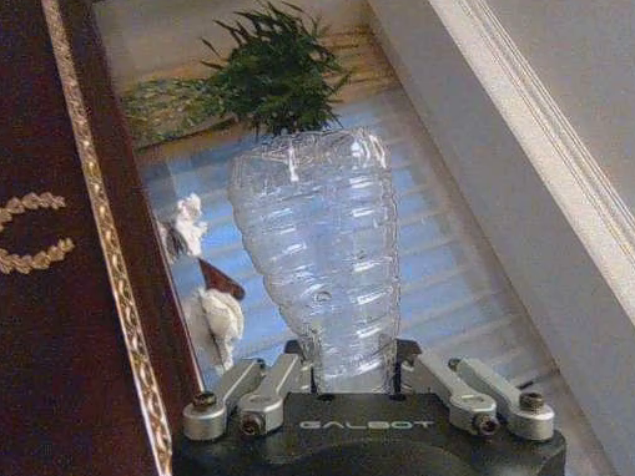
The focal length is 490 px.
**What's the range from the camera to point (101, 97) (cm)? Format: JSON**
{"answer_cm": 42.1}

**Looking at this photo, would you say point (102, 456) is nearer to the camera than point (106, 246)? Format: JSON**
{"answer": true}

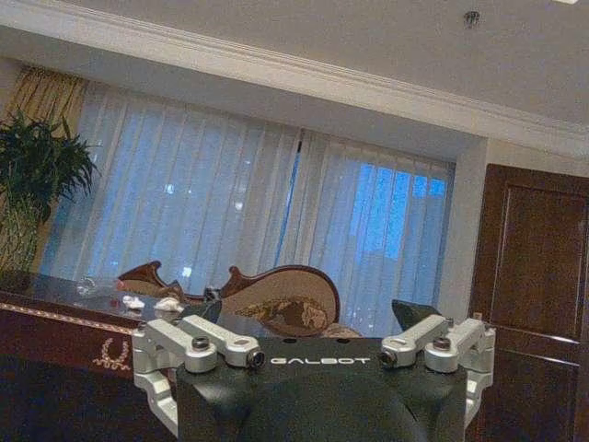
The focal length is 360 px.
**What's the range from the camera to point (470, 132) (cm)? Format: JSON**
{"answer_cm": 260.2}

**Looking at this photo, would you say point (407, 221) is nearer to the camera than point (346, 63)? Format: JSON**
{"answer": false}

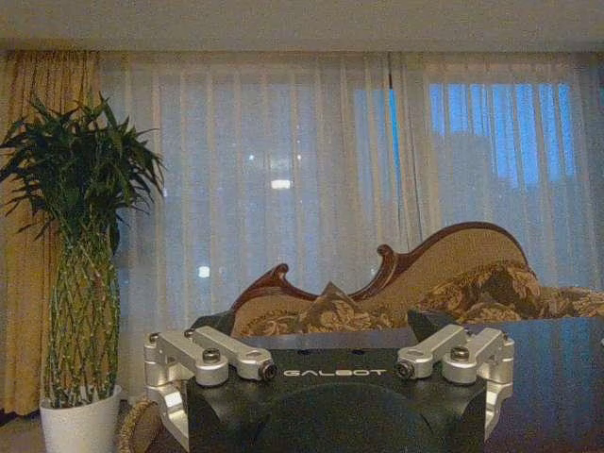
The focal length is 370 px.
**What's the range from the camera to point (226, 144) (cm)? Format: JSON**
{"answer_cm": 264.1}

**Looking at this photo, would you say point (92, 423) is nearer to the camera than point (372, 196)? Format: JSON**
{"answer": true}

